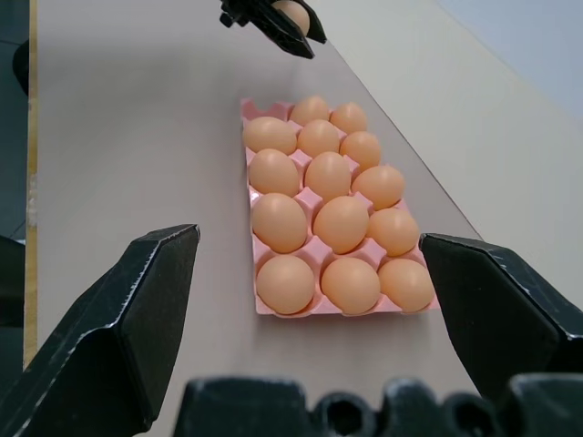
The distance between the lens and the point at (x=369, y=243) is 27.5 centimeters.
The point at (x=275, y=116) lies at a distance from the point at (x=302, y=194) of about 11.8 centimeters.
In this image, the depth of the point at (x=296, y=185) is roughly 29.4 centimeters.
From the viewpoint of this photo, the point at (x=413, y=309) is 25.2 centimeters away.
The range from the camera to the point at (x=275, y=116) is 36.9 centimeters.
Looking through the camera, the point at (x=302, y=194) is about 29.0 centimeters away.
